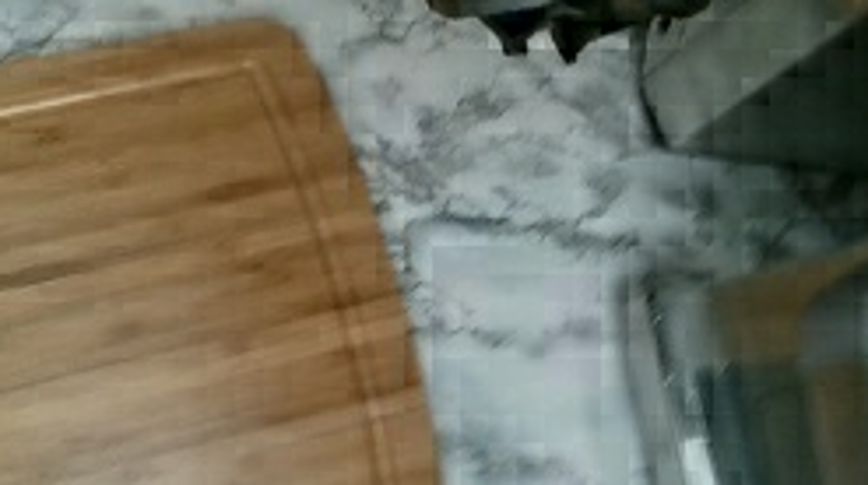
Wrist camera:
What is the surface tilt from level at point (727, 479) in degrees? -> 24
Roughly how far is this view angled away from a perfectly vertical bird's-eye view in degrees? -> 15
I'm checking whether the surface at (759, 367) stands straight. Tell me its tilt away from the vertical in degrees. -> 18
